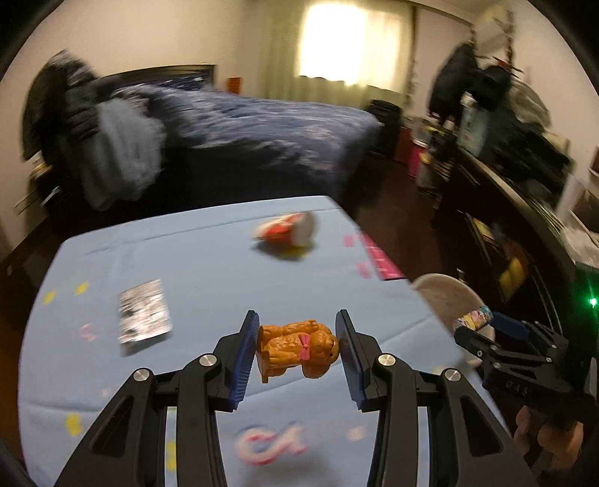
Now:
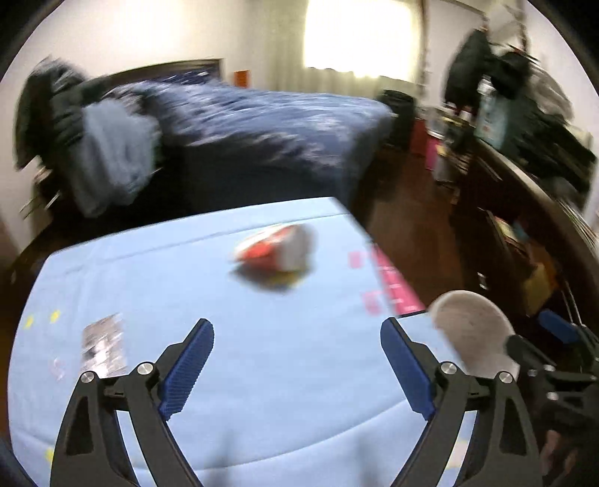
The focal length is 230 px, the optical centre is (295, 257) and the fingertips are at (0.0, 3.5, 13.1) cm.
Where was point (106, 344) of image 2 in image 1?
[146, 304]
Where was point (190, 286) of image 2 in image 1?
[219, 258]
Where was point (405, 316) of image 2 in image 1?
[389, 280]
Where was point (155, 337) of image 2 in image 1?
[193, 296]
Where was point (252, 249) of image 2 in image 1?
[272, 229]
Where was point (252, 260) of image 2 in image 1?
[272, 237]
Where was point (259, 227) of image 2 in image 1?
[269, 216]
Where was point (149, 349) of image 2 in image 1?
[189, 304]
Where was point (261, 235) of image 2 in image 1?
[276, 220]
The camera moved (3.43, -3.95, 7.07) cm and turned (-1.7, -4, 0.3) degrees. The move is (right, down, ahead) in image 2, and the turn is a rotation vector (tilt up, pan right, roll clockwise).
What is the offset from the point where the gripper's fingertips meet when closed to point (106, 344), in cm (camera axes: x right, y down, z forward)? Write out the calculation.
Match in image 1: (146, 304)
Lens distortion: too large to triangulate
Estimated depth ≈ 16.6 cm
Right of the camera ≈ -19.7 cm
Down from the camera ≈ 9.0 cm
From the fingertips = (right, down, depth) - fingertips = (-19.7, 9.0, 16.6) - (0.0, 3.5, 13.1) = (-19.7, 5.5, 3.5) cm
Between the fingers? no
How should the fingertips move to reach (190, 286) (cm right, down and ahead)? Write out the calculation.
Match in image 1: (219, 258)
Lens distortion: too large to triangulate
Estimated depth ≈ 23.3 cm
Right of the camera ≈ -11.5 cm
Down from the camera ≈ 3.1 cm
From the fingertips = (right, down, depth) - fingertips = (-11.5, 3.1, 23.3) - (0.0, 3.5, 13.1) = (-11.5, -0.4, 10.2) cm
Between the fingers? no
